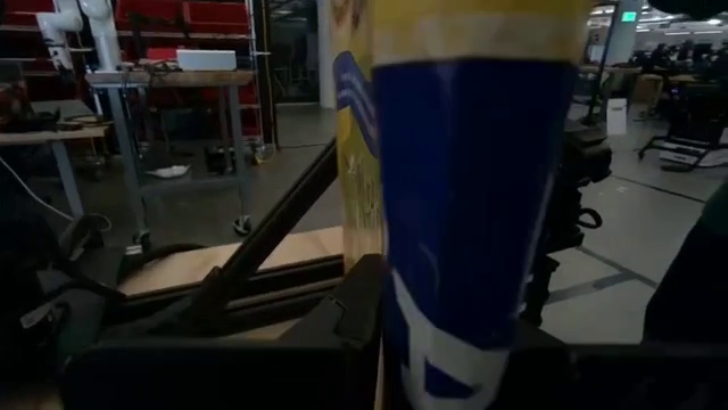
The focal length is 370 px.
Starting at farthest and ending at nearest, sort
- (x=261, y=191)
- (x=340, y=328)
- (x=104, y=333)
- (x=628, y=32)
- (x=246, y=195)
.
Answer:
(x=628, y=32), (x=261, y=191), (x=246, y=195), (x=104, y=333), (x=340, y=328)

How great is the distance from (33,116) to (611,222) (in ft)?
12.293

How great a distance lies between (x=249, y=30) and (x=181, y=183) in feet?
6.470

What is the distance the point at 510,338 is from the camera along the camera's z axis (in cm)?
5.1

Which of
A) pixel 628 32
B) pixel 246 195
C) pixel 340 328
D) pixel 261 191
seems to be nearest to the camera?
pixel 340 328

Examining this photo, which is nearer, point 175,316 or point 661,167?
point 175,316

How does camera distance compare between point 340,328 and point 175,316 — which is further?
point 175,316

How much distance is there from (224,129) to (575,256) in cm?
267.1

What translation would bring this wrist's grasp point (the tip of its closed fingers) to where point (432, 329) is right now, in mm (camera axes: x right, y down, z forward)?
(-1, -2, -57)

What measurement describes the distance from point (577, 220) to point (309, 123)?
4.970m

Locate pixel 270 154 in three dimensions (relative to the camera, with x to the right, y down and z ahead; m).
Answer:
(-1.044, -0.586, 3.992)

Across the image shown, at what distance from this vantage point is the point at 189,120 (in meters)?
3.132

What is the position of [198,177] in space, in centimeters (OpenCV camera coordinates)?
(-105.0, -19.6, 229.4)

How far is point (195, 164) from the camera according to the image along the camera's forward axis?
2546 mm

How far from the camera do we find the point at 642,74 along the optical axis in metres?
4.533

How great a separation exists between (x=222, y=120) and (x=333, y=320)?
312.6 cm

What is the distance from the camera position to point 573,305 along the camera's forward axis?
5.769 feet

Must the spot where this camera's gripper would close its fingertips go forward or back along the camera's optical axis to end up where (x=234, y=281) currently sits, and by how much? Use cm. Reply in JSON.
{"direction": "forward", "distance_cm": 23.2}

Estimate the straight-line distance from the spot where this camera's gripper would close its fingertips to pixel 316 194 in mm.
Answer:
239

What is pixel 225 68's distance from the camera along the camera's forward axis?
204.9 centimetres

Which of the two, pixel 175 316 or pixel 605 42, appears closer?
pixel 175 316

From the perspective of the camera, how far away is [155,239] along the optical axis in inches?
88.18

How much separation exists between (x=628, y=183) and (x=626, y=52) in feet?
7.113

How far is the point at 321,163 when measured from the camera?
1.104ft

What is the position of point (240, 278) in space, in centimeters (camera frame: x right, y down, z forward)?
(-11.7, 6.5, 34.2)

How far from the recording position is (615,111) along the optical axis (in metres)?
4.750

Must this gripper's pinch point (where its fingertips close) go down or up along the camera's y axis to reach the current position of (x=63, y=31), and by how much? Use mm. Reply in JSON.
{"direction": "up", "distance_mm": 871}
